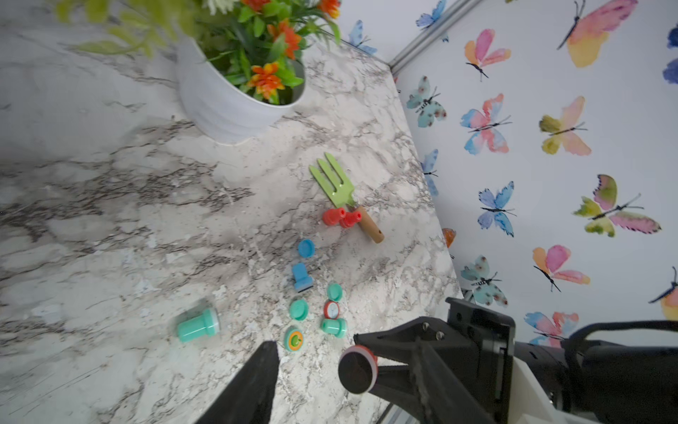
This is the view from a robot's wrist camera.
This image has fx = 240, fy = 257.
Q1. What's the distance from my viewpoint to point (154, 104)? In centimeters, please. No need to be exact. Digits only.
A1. 27

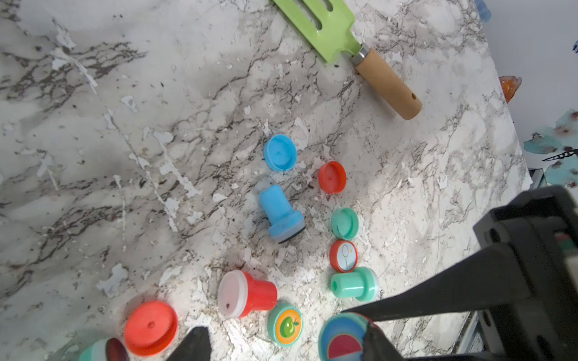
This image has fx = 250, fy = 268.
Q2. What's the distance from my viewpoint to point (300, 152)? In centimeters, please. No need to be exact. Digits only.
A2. 22

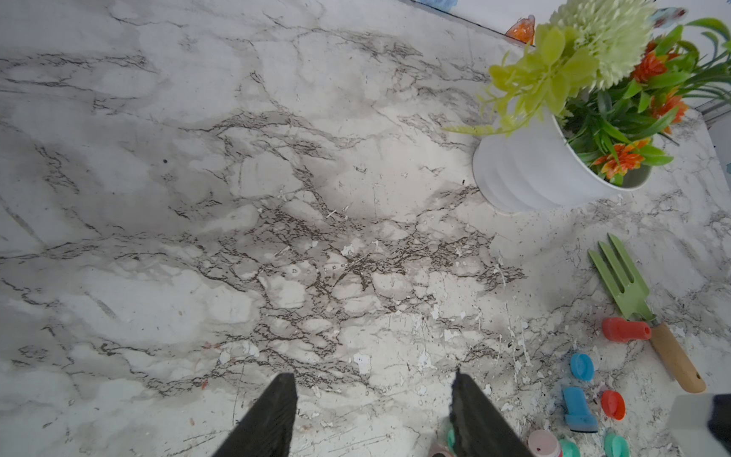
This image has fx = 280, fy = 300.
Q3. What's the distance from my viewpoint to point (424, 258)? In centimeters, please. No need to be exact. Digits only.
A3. 28

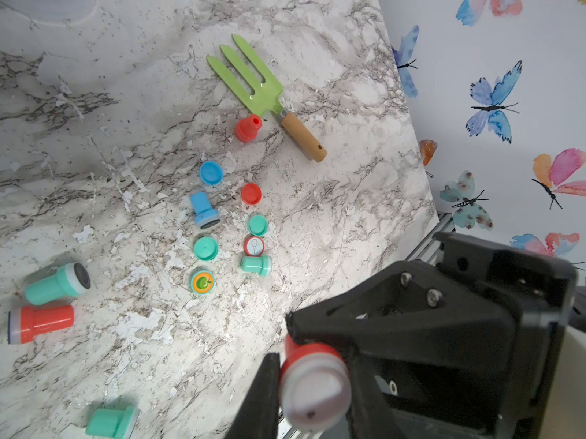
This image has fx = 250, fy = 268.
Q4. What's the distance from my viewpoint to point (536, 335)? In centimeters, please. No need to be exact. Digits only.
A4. 8

